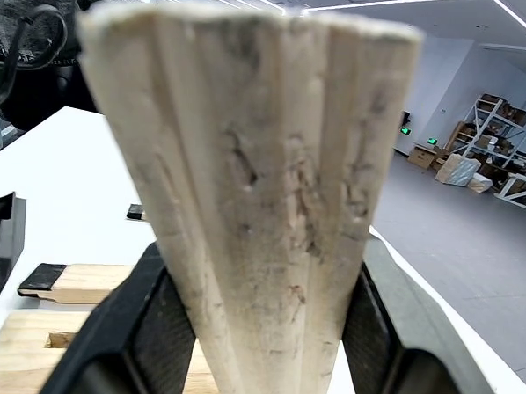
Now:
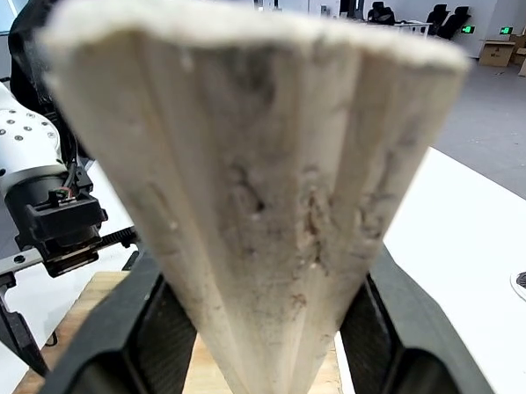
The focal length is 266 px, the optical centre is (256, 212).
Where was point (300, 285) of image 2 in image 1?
moved
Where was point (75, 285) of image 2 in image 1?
out of view
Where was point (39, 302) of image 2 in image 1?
out of view
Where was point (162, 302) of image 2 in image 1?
on the gripper
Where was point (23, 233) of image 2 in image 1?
out of view
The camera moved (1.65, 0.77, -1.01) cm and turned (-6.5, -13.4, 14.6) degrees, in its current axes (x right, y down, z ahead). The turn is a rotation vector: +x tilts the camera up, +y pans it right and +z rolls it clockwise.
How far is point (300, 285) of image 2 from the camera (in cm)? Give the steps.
Same point in image 1: it moved, so can't triangulate
Depth ≈ 6.1 cm
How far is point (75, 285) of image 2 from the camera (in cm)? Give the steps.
Same point in image 1: out of view, so can't triangulate
Depth ≈ 32.0 cm
